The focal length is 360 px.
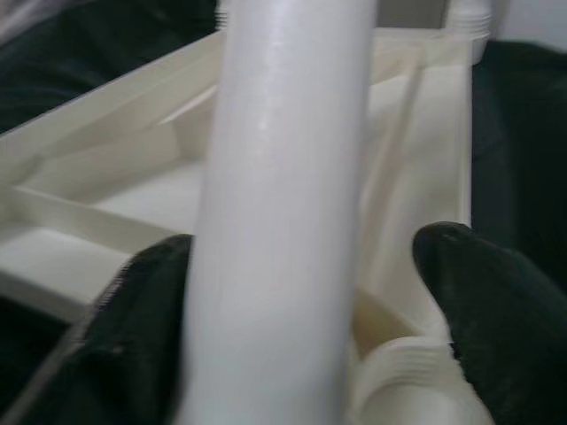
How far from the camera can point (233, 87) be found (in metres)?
0.077

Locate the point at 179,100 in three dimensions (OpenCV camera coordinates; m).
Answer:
(-0.088, -0.091, 0.301)

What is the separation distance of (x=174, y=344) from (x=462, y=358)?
0.184ft

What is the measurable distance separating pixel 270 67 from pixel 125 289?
0.051 meters

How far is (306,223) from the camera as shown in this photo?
68mm

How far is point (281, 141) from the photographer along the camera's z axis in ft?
0.229

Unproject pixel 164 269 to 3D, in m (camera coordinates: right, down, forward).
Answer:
(-0.023, 0.012, 0.068)

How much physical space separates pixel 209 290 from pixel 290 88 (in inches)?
1.68

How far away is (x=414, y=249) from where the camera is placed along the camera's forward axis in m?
0.090

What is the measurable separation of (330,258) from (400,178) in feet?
0.461

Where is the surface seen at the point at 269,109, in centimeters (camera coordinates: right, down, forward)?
(-0.3, -2.0, 7.1)

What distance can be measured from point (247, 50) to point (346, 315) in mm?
60

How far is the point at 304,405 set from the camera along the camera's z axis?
6.3cm

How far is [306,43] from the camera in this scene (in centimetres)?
7.3

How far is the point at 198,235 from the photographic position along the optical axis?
0.244 ft

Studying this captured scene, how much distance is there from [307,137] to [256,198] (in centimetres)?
1.6

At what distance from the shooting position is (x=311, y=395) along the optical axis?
0.064 metres

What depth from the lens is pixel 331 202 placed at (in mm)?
71
